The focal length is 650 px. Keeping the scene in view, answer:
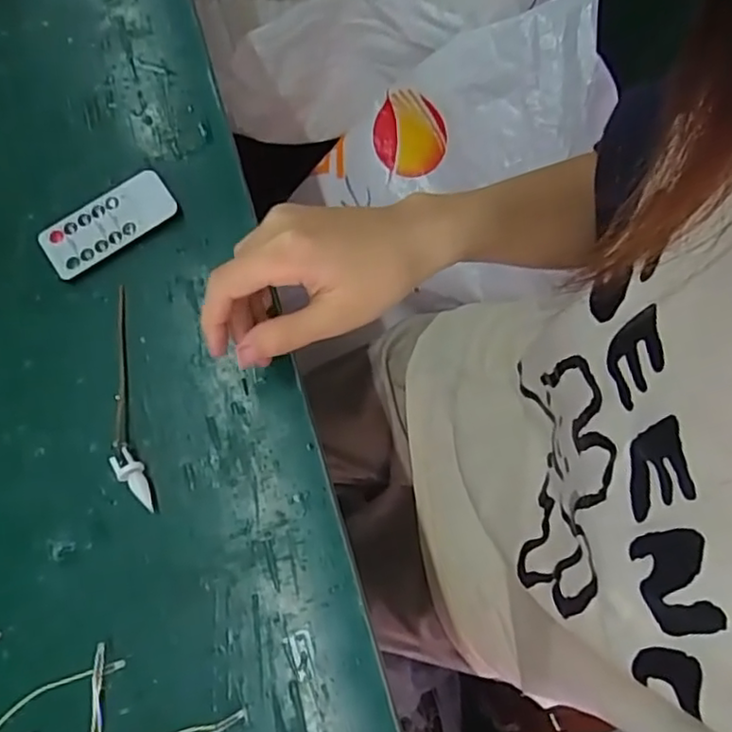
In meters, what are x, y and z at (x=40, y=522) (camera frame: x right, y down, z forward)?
(-0.185, 0.089, 0.368)

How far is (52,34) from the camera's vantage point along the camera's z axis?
45.7cm

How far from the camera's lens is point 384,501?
65.7 cm

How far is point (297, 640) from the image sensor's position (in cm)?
34.9

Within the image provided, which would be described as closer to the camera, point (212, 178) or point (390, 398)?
point (212, 178)

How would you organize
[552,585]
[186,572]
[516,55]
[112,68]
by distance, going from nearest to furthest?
[186,572] < [552,585] < [112,68] < [516,55]

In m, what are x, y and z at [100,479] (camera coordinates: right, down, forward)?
(-0.152, 0.065, 0.372)

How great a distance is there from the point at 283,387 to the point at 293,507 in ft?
0.230

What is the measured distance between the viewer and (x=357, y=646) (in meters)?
0.348

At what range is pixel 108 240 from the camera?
40.6cm

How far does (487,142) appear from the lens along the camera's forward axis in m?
0.632

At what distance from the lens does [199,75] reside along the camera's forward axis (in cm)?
45.0

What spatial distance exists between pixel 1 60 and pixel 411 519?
0.504 metres

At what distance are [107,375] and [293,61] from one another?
458 millimetres

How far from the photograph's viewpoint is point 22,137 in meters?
0.431

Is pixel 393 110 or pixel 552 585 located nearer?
pixel 552 585

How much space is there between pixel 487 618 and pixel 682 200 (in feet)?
1.591

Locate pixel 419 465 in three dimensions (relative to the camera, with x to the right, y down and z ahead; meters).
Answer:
(0.052, 0.096, 0.627)

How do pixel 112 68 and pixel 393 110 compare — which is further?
pixel 393 110

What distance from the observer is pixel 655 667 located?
0.277 meters

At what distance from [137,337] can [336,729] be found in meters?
0.247

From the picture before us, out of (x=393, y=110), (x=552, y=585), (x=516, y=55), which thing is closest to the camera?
(x=552, y=585)

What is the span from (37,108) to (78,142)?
4.3 centimetres
